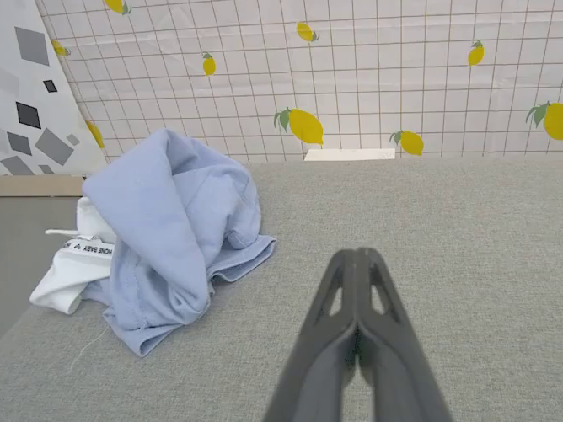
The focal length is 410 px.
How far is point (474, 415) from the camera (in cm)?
22.4
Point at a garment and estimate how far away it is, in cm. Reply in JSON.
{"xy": [172, 221], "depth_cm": 28.9}
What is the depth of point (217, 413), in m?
0.241
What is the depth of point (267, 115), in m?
0.991
